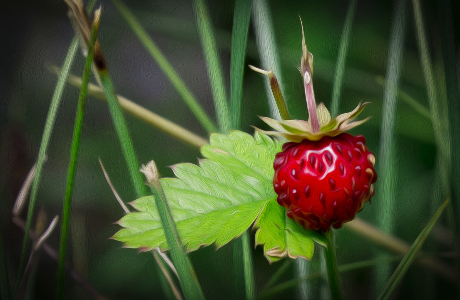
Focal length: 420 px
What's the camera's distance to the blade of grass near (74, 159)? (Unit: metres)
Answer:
0.059
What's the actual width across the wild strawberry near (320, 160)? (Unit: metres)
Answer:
0.011
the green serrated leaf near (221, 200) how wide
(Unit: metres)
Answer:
0.014
